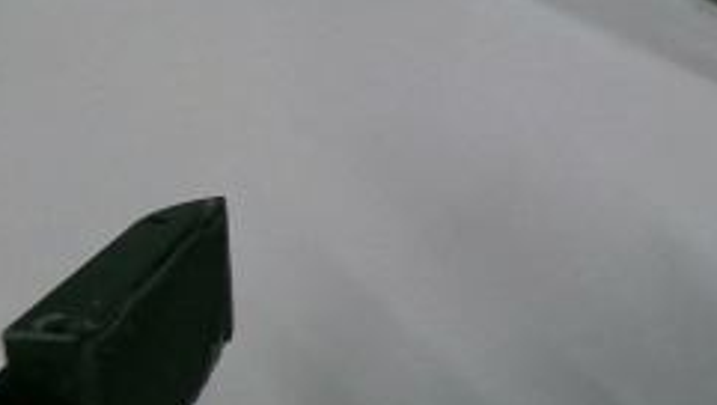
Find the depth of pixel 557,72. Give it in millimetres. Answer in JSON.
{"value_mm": 177}
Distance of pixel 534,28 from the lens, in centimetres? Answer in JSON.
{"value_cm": 19.1}
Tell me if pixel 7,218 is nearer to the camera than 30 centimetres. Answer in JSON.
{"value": true}
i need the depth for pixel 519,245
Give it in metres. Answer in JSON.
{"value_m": 0.145}
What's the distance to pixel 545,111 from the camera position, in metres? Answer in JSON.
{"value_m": 0.169}
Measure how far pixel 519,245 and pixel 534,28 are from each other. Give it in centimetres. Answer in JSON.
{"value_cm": 8.0}
